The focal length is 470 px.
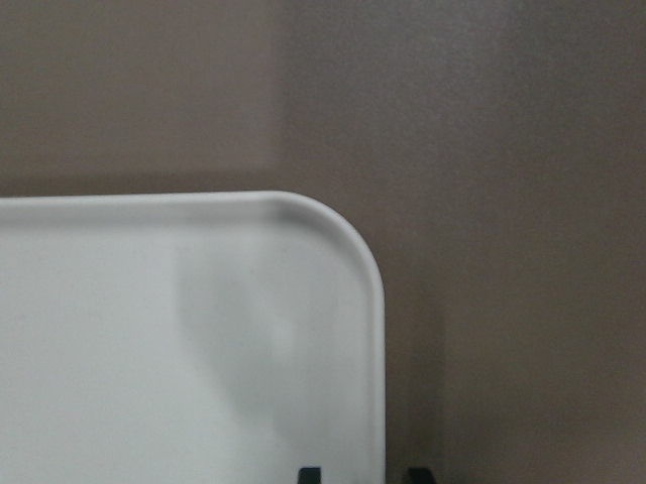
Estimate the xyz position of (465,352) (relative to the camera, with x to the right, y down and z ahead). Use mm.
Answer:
(44, 35, 146)

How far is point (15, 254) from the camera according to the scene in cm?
15.9

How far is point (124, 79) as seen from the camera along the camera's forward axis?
16.0cm

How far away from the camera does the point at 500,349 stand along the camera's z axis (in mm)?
144

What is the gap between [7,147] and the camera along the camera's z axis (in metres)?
0.17

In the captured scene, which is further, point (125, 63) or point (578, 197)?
point (125, 63)

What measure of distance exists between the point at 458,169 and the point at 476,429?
0.268ft

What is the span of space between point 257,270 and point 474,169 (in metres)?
0.07

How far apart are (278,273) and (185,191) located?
0.142 ft

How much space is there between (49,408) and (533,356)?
16.0 centimetres

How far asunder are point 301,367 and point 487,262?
0.07 metres

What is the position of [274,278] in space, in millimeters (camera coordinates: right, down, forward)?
(-16, 12, 150)

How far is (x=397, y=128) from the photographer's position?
145 mm

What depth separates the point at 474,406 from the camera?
0.15 meters

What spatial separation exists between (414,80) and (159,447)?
0.14 meters

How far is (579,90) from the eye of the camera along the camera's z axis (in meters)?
0.14

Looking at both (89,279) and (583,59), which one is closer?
(583,59)

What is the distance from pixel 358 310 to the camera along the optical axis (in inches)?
5.82

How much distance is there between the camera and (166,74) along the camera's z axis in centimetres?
15.7

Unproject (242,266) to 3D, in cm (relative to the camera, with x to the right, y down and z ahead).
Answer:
(-2.6, 0.9, 15.1)
